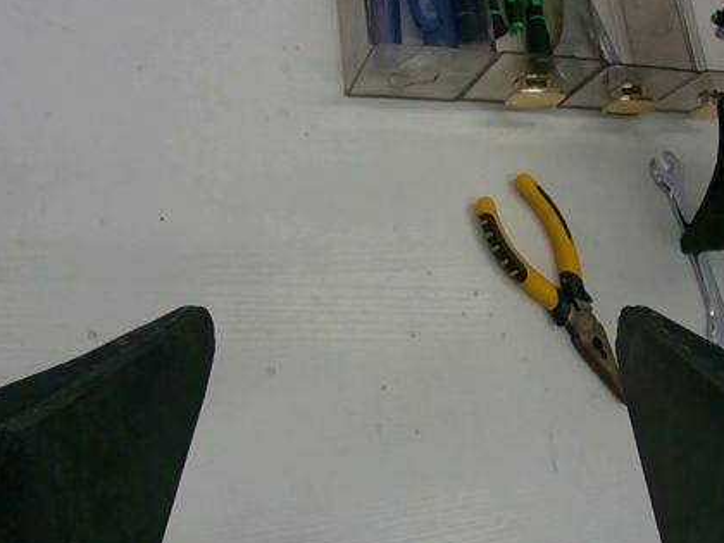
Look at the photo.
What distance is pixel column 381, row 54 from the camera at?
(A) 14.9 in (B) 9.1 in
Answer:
A
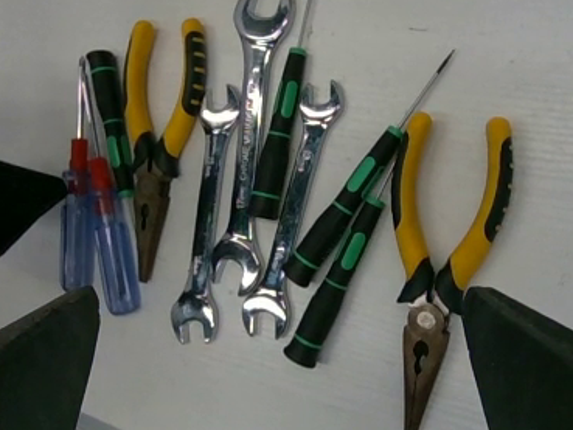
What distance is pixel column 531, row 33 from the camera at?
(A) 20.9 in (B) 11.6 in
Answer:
B
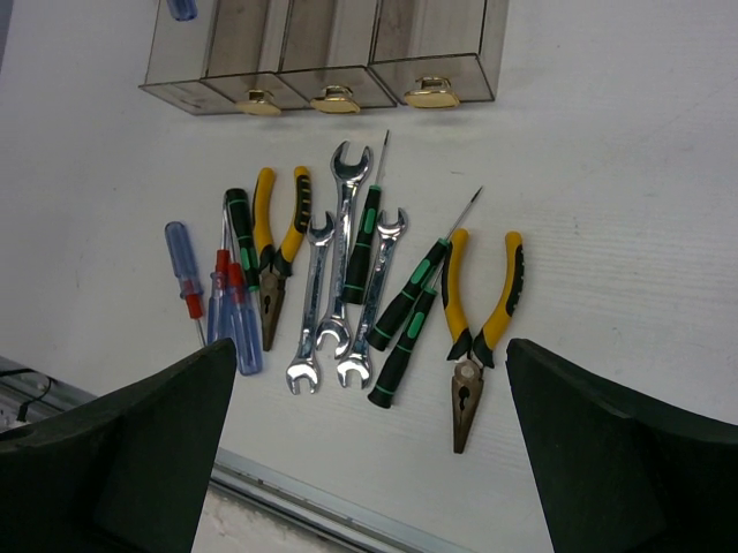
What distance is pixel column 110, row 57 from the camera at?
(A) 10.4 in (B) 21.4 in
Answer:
B
